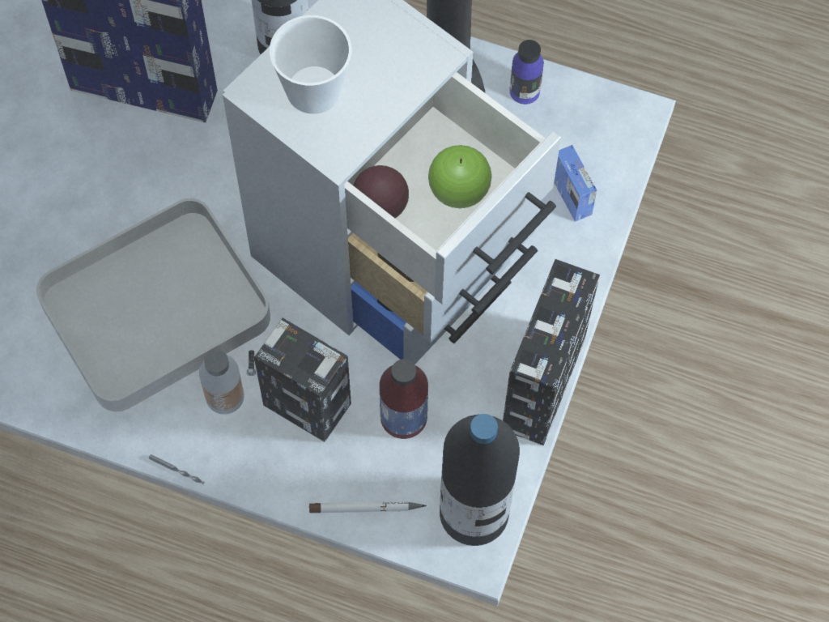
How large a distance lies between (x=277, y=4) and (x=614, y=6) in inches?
42.25

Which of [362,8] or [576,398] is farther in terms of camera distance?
[576,398]

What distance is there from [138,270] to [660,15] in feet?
4.27

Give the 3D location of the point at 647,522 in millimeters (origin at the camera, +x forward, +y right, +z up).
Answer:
(2932, 374, -341)

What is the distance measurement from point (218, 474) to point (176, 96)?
529 millimetres

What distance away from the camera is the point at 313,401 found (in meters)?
2.22

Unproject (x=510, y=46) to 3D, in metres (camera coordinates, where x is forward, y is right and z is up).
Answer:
(3.295, 0.173, 0.478)

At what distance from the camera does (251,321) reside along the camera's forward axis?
2.40m

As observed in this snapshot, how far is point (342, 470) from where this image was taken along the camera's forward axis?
2.32 meters

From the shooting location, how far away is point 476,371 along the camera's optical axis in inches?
93.58

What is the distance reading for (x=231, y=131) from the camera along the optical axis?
213.0cm

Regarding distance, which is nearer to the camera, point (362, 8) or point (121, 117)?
point (362, 8)

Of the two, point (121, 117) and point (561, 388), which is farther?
point (121, 117)

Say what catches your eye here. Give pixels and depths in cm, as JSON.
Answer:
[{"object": "bottle", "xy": [478, 479], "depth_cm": 206.2}, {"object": "box", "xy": [575, 184], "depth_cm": 240.6}]

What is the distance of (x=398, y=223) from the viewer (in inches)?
80.07

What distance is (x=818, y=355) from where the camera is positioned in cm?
305.3

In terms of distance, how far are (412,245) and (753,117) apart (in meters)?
1.37

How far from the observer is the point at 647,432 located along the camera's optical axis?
9.826ft
